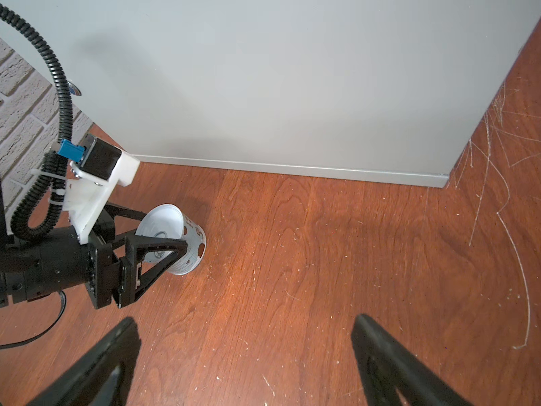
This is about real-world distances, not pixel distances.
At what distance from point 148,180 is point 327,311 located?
0.38m

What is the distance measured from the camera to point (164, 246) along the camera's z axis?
241mm

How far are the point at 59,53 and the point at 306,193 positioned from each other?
361 mm

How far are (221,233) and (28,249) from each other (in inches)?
8.09

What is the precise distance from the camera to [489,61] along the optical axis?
166 mm

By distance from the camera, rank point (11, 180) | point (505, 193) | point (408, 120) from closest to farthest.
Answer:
point (408, 120)
point (505, 193)
point (11, 180)

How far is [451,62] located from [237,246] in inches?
10.49

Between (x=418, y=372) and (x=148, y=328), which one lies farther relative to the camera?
(x=148, y=328)

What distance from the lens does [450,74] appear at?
178 mm

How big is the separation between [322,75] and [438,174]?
6.58 inches

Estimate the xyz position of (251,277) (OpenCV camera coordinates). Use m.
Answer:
(-0.026, 0.087, 0.288)

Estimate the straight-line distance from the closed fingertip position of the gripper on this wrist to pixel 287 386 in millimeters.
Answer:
182

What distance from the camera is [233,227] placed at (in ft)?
1.08

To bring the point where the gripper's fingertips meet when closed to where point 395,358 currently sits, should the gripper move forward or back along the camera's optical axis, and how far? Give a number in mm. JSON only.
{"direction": "back", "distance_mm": 19}

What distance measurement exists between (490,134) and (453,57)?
0.18 metres

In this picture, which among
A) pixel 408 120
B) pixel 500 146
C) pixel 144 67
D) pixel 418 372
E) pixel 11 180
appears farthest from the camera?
pixel 11 180

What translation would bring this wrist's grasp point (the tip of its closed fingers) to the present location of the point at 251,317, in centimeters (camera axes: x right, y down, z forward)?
(-1.2, 7.6, 17.2)

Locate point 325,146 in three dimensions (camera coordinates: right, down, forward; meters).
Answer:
(0.062, -0.062, 0.274)

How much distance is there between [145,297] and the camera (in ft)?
1.03

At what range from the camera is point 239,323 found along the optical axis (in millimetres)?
266

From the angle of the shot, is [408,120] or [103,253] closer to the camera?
[103,253]

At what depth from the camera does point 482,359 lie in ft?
0.69

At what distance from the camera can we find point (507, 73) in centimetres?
17.0

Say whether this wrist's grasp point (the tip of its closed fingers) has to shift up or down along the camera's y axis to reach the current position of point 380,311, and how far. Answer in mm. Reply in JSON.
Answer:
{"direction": "down", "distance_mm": 51}

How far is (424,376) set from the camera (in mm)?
68

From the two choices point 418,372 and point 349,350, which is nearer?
point 418,372

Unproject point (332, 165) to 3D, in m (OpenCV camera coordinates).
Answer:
(0.076, -0.045, 0.302)
